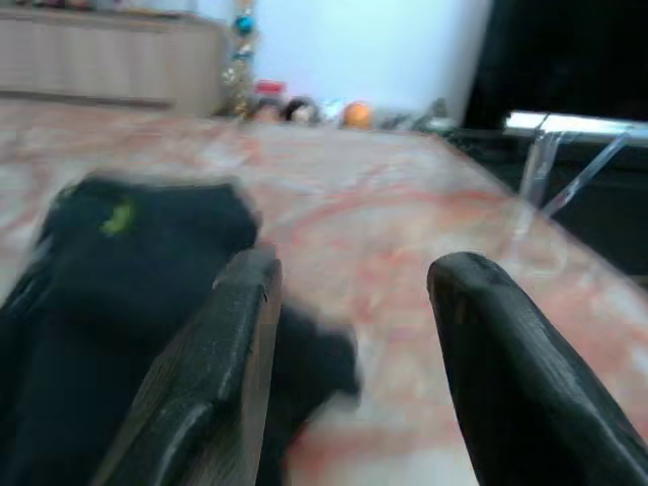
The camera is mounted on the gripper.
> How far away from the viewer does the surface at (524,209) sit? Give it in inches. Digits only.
20
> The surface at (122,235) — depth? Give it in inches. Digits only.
9
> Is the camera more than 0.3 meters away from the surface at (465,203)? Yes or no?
yes
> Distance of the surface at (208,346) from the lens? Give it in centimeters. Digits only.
6
